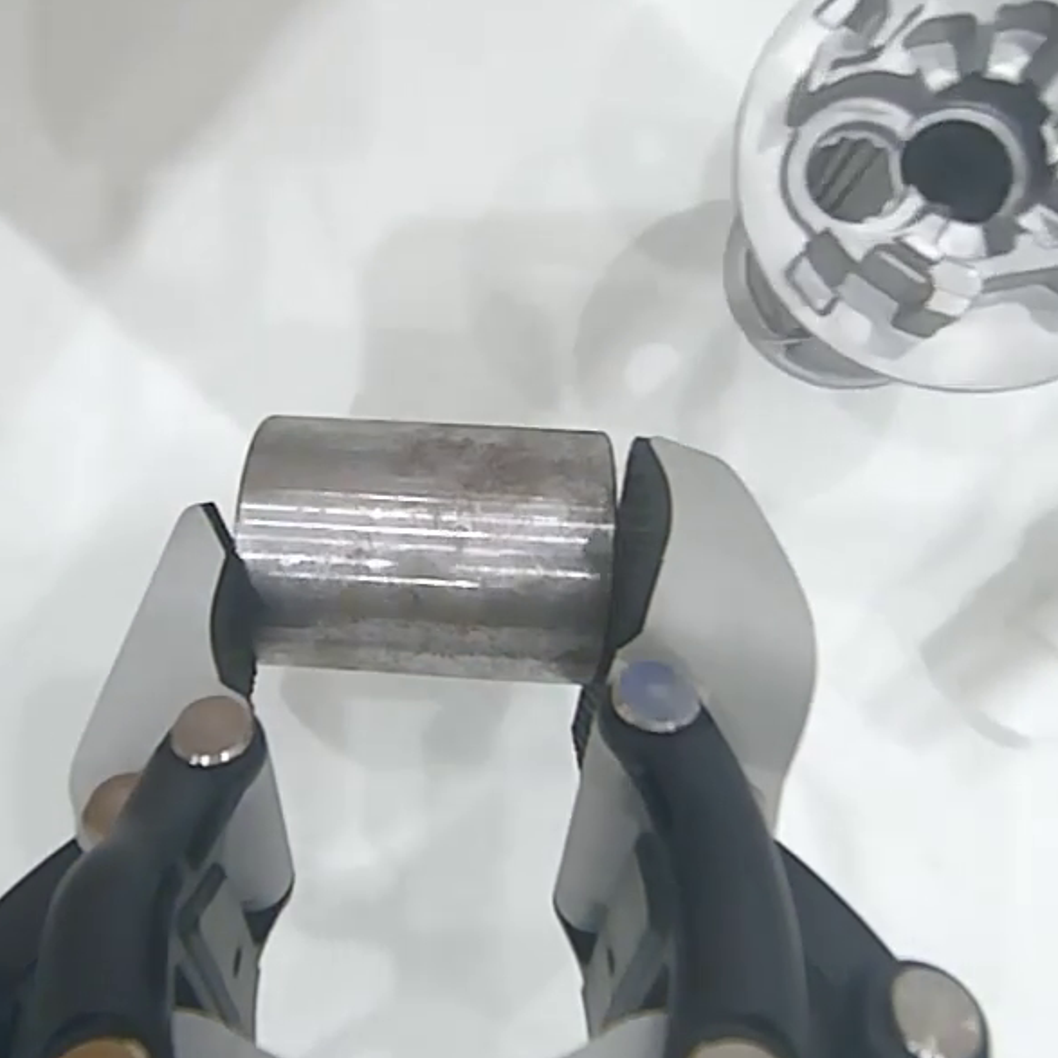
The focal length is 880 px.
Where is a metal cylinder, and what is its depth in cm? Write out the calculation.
Pixel: (392, 548)
Endpoints: (236, 539), (612, 558)
Size in pixels = sqrt((612 - 236)^2 + (558 - 539)^2) = 376 px
True size: about 4.8 cm
Depth = focal length * true size / size in pixels = 880 * 4.8 / 376 = 11.2 cm
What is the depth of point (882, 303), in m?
0.106
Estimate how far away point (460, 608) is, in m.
0.112
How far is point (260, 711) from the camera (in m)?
0.182
